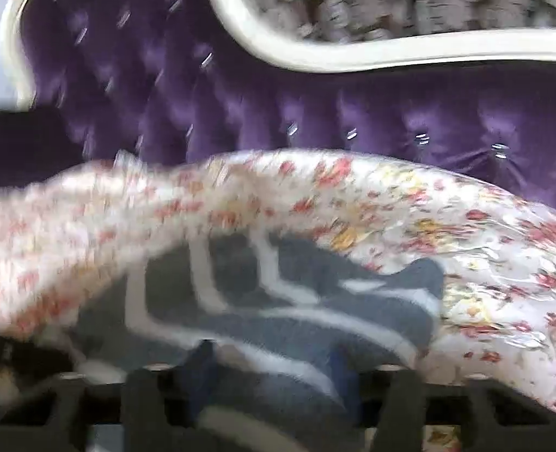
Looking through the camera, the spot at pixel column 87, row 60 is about 0.66 m away.
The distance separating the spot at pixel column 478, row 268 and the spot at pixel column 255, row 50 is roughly 0.48 m.
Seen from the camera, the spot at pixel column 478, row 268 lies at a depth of 0.29 m.
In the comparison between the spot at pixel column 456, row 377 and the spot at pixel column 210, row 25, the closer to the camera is the spot at pixel column 456, row 377.
